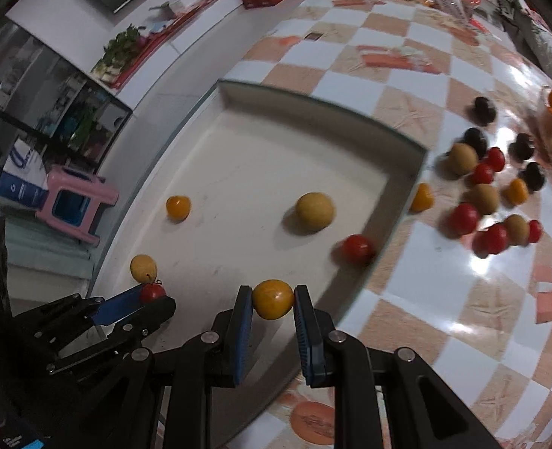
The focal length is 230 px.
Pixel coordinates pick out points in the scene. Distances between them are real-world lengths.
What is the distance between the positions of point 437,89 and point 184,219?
0.964 feet

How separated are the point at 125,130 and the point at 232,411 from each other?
1.761 metres

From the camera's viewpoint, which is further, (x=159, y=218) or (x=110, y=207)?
(x=110, y=207)

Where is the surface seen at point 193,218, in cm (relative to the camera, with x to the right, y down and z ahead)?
(-7.6, -0.6, 20.3)

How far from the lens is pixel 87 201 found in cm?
101.6

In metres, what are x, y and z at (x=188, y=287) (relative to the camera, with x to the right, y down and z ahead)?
(-0.076, 0.054, 0.185)

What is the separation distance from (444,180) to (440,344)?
127 millimetres

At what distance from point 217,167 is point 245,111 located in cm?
7.0

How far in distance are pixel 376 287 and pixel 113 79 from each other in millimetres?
1854

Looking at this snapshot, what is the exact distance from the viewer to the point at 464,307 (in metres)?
0.120

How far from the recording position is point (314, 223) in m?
0.150

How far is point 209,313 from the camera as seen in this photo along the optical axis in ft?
0.567

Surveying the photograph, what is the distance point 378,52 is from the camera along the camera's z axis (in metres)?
0.201

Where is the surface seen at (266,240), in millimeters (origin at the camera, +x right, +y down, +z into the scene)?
(-7, 12, 176)

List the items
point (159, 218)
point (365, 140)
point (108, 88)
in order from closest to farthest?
point (365, 140)
point (159, 218)
point (108, 88)

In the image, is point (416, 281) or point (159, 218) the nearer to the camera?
point (416, 281)

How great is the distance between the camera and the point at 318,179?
178 millimetres

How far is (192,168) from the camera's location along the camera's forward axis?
0.223m

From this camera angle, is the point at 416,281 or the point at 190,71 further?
the point at 190,71

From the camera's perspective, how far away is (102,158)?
1.254 metres

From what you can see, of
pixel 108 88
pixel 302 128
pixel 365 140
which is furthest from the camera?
pixel 108 88

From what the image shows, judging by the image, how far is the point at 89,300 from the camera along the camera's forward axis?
0.131 m

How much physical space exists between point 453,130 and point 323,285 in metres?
0.186
